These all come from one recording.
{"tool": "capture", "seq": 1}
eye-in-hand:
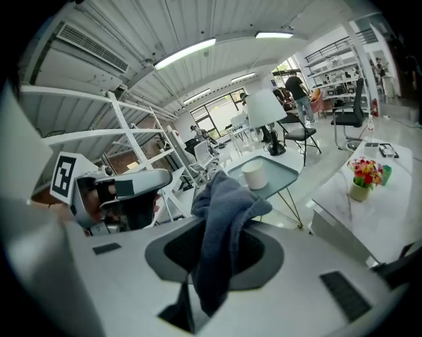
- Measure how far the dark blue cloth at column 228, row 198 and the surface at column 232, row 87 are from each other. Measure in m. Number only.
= 5.68
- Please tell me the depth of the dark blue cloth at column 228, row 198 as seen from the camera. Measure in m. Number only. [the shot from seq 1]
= 0.08
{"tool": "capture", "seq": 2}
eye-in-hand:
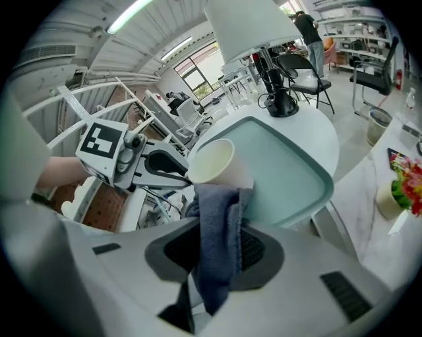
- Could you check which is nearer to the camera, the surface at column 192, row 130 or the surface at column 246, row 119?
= surface at column 246, row 119
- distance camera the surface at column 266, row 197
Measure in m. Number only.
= 0.15
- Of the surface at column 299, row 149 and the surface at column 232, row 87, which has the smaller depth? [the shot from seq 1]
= surface at column 299, row 149
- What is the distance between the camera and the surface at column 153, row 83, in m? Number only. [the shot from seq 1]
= 2.01
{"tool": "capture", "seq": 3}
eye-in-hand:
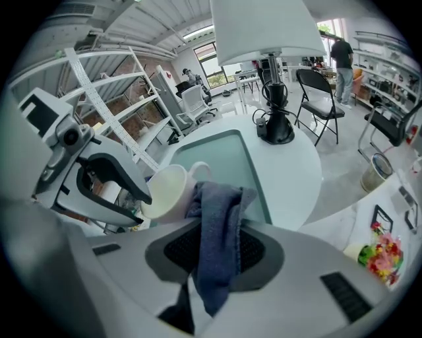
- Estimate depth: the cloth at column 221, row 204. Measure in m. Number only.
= 0.09
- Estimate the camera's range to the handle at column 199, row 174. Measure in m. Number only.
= 0.25
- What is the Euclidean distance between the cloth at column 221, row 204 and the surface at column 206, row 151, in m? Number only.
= 0.24
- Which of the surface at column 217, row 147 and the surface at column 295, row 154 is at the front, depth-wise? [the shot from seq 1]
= surface at column 295, row 154
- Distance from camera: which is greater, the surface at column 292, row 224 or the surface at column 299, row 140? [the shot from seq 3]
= surface at column 299, row 140
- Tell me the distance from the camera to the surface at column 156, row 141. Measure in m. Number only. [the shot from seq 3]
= 1.90
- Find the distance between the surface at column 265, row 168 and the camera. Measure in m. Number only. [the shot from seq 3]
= 0.19
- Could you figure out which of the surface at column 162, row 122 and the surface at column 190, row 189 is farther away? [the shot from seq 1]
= surface at column 162, row 122
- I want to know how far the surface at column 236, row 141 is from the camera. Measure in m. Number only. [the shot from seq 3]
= 0.28
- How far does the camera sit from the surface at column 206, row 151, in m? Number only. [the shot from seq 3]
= 0.31
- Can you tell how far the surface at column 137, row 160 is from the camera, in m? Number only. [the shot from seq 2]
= 0.15
